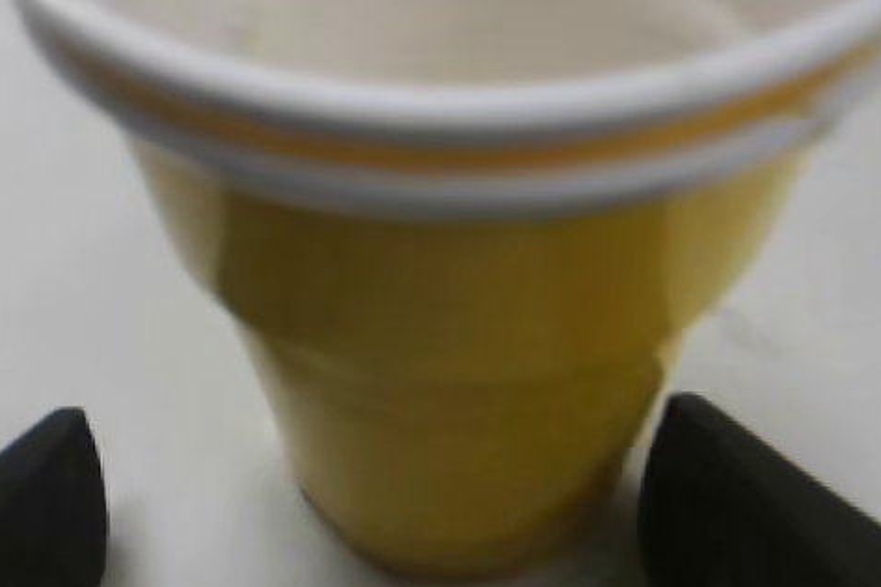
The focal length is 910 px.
Input: What's the left-right and up-down distance between where the gripper is pointing and the paper cup seen at (440,254)?
Output: The offset is 0.3 centimeters right and 5.1 centimeters up.
